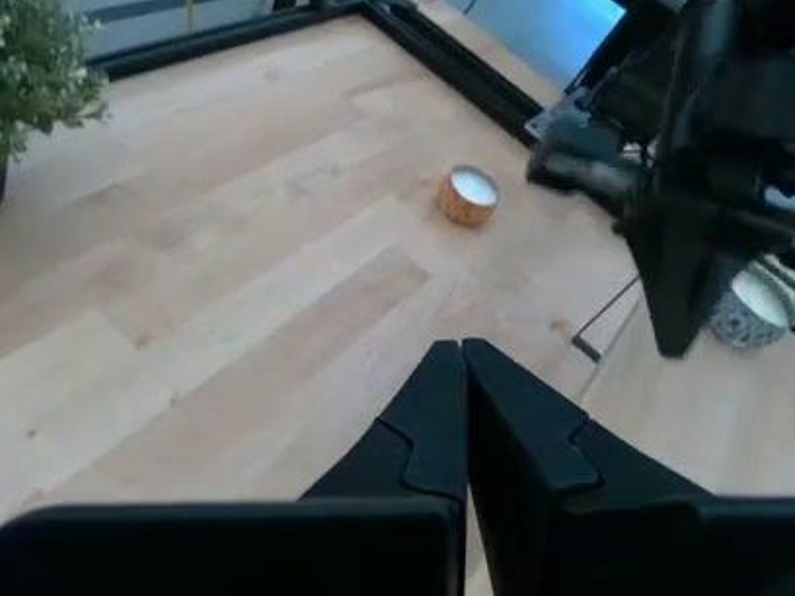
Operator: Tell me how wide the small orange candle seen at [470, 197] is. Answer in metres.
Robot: 0.062 metres.
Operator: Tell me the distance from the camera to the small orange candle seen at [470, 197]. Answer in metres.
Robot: 0.643 metres.
